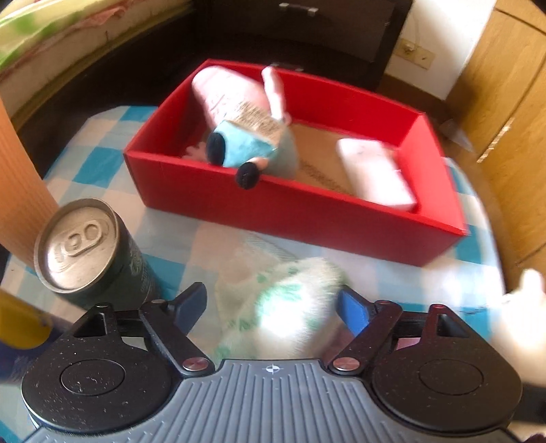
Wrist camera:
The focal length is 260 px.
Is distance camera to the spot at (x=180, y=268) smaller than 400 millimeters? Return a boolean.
True

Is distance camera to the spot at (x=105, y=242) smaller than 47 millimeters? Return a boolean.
False

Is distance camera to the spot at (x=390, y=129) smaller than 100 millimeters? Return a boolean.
False

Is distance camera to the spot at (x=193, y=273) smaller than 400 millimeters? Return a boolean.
True

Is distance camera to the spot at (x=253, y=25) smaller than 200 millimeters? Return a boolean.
False

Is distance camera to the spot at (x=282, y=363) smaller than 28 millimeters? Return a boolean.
False

